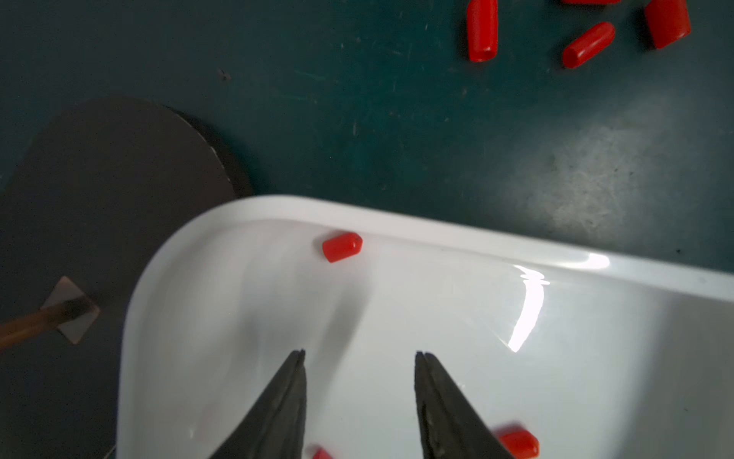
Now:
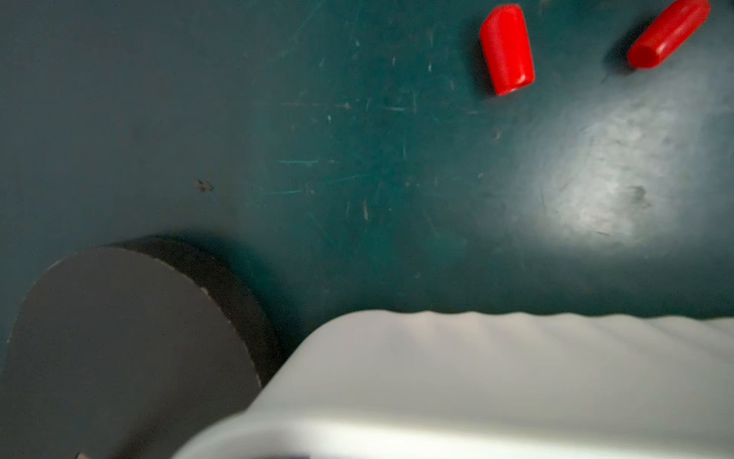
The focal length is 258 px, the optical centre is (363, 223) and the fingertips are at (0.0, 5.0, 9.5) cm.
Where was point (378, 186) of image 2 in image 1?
[368, 110]
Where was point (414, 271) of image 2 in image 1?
[382, 184]
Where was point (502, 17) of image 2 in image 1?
[483, 0]
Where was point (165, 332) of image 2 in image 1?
[171, 177]
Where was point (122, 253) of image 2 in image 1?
[145, 103]
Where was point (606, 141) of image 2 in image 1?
[538, 114]
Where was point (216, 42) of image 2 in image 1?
out of view
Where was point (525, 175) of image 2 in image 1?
[477, 127]
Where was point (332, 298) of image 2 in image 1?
[312, 193]
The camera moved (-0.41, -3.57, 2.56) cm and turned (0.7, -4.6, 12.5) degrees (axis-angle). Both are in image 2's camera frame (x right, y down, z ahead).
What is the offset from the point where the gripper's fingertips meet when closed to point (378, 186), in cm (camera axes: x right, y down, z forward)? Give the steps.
In image 1: (368, 110)
Lens distortion: small, but non-square pixels can throw off triangulation
Estimated depth: about 9.6 cm
Right of the camera = (x - centre x) * depth / focal length = (378 - 363) * 9.6 / 258 = 0.6 cm
Down from the camera = (y - centre y) * depth / focal length = (186 - 223) * 9.6 / 258 = -1.4 cm
From the fingertips = (right, down, depth) - fingertips = (0.6, -1.4, 9.6) - (0.0, 5.0, 9.5) = (0.6, -6.4, 0.1) cm
Between the fingers? no
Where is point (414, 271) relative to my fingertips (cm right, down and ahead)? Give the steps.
In image 1: (382, 184)
Lens distortion: small
With the camera's turn undone = (382, 184) rotated by (-0.7, 4.6, -12.5) degrees = (394, 181)
Disparity in y = 181 - 271 = -90 px
Pixels from centre = 181 - 223 = -42 px
Depth = (focal length * move down - pixels from centre * move ahead) / disparity = (258 * (-3.57) - (-42) * 2.56) / (-90) = (-921.06 - (-107.52)) / (-90) = -813.54 / (-90) = 9.0 cm
Right of the camera = (x - centre x) * depth / focal length = (414 - 363) * 9.0 / 258 = 1.8 cm
Down from the camera = (y - centre y) * depth / focal length = (271 - 223) * 9.0 / 258 = 1.7 cm
From the fingertips = (right, down, depth) - fingertips = (1.8, 1.7, 9.0) - (0.0, 5.0, 9.5) = (1.8, -3.3, -0.5) cm
Between the fingers? no
